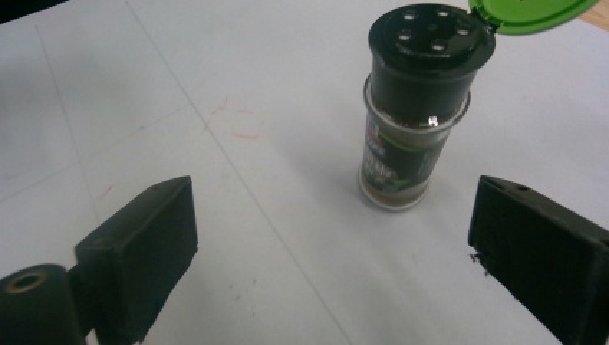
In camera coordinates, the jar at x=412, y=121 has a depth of 0.12 meters.
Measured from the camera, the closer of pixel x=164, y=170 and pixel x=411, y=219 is pixel x=411, y=219.
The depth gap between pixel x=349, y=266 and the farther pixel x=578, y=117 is 0.04 meters.
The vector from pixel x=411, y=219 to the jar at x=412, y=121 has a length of 0.08 meters.
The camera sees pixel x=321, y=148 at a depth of 0.21 meters.
